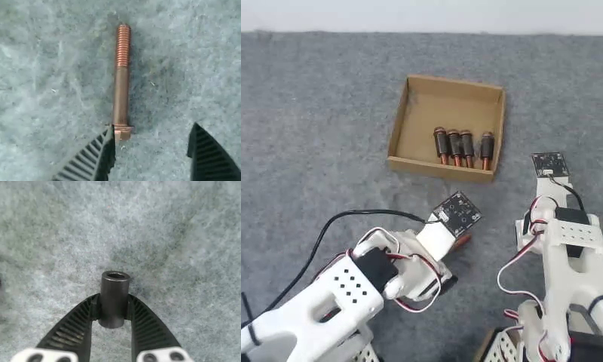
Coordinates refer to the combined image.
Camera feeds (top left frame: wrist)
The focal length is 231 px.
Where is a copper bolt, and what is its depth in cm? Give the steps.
Location: (121, 80)
Opposite edges: (121, 24), (122, 139)
Size in the image = √((122 - 121)² + (139 - 24)²) = 115 px
Actual size ≈ 6.9 cm
Depth = focal length × actual size / size in the image = 231 × 6.9 / 115 = 13.9 cm
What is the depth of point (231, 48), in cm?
14.4
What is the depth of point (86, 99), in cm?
15.2
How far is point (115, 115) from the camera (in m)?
0.141
